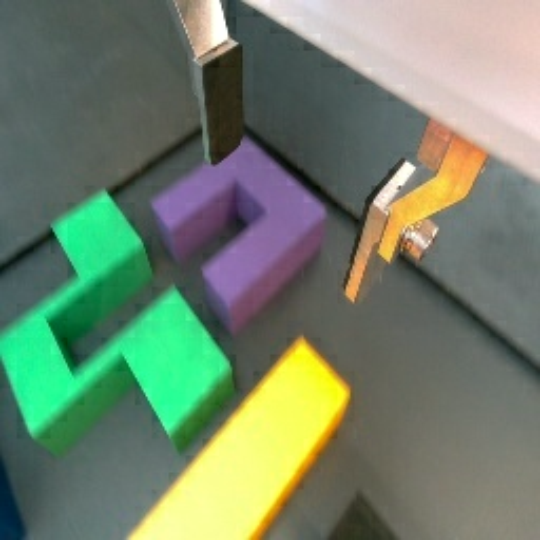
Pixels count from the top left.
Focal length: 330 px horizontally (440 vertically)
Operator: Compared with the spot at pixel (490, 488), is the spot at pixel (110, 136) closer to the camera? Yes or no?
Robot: no
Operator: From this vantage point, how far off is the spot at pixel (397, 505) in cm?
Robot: 18.9 centimeters
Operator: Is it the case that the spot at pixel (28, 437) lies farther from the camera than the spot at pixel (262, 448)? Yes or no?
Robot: yes
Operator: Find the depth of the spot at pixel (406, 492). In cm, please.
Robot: 19.2 centimeters
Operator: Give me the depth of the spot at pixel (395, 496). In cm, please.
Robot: 19.1 centimeters
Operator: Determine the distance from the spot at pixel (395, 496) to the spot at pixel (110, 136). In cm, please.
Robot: 31.0 centimeters
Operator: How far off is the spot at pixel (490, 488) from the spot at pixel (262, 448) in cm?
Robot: 14.0 centimeters
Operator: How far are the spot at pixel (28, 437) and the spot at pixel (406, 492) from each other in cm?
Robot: 23.2 centimeters
